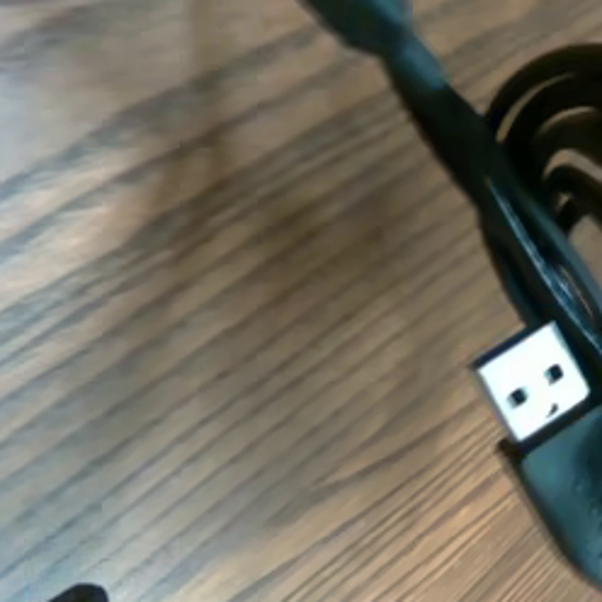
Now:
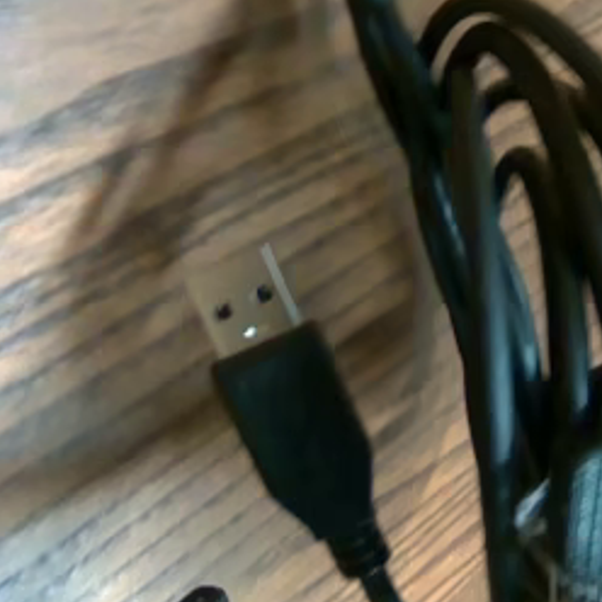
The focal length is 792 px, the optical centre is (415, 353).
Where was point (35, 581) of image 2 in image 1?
[91, 524]
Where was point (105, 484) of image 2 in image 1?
[143, 444]
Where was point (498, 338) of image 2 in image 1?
moved
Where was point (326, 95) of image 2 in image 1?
[309, 107]
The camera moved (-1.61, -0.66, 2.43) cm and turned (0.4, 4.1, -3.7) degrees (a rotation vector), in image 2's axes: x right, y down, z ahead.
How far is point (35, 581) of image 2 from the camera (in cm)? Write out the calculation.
Match in image 1: (91, 524)
Lens distortion: small
Corrected for the turn = (91, 524) rotated by (-0.4, -4.1, 3.7) degrees = (11, 512)
Parallax in y = 512 − 581 = -69 px
Pixels from centre = 512 − 353 = 159 px
Depth = (focal length × move down − pixels from centre × move ahead) ÷ parallax = (792 × (-0.66) − 159 × 2.43) ÷ (-69) = (-522.72 − 386.37) ÷ (-69) = -909.09 ÷ (-69) = 13.2 cm
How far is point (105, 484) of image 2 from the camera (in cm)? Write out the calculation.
Match in image 1: (143, 444)
Lens distortion: small
Corrected for the turn = (143, 444) rotated by (-0.4, -4.1, 3.7) degrees = (72, 432)
Parallax in y = 432 − 484 = -52 px
Pixels from centre = 432 − 353 = 79 px
Depth = (focal length × move down − pixels from centre × move ahead) ÷ parallax = (792 × (-0.66) − 79 × 2.43) ÷ (-52) = (-522.72 − 191.97) ÷ (-52) = -714.69 ÷ (-52) = 13.7 cm
